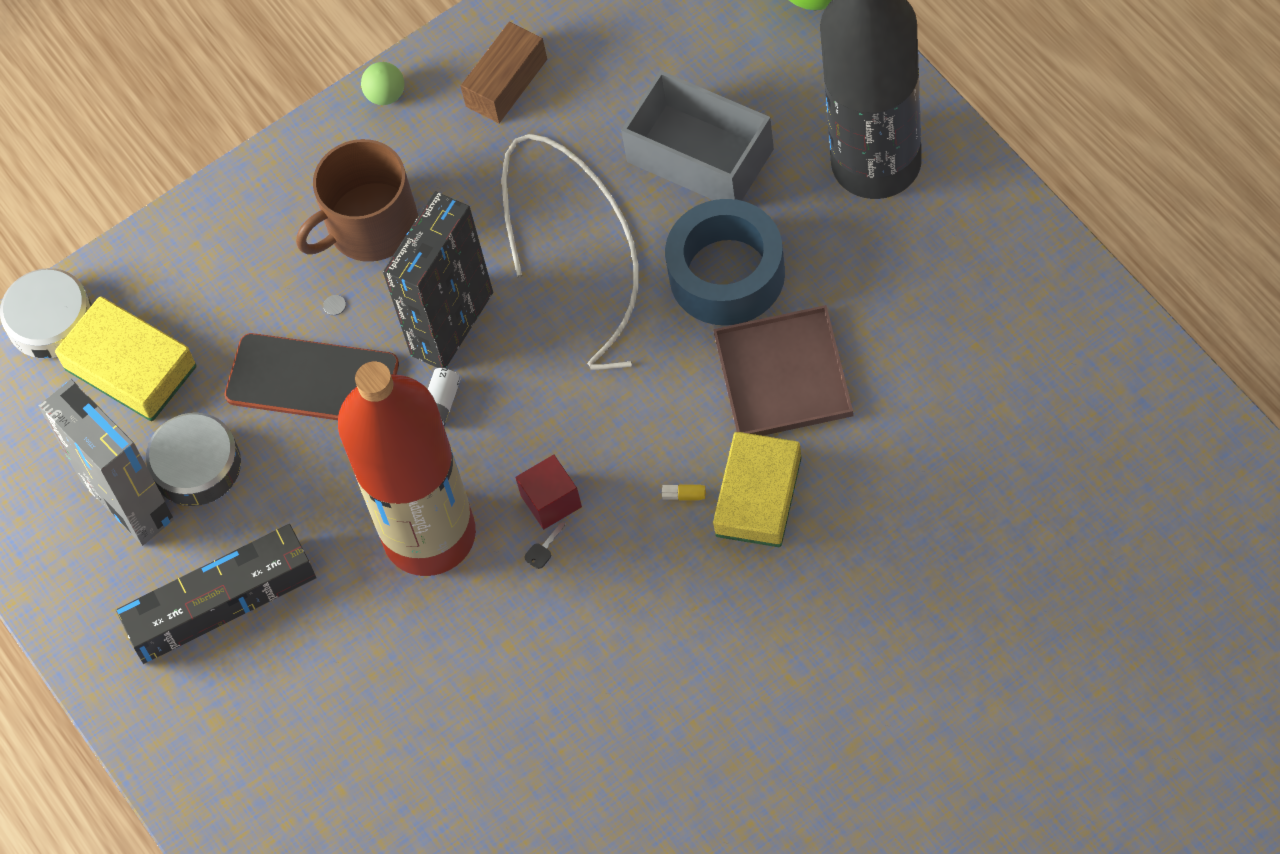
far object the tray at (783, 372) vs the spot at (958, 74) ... The spot at (958, 74).
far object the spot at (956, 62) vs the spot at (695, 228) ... The spot at (956, 62).
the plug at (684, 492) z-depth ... 9.8 feet.
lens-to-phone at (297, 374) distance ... 10.2 feet.
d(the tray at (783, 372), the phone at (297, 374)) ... 1.5 feet.
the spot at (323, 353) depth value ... 10.2 feet.
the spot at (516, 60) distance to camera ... 10.5 feet.
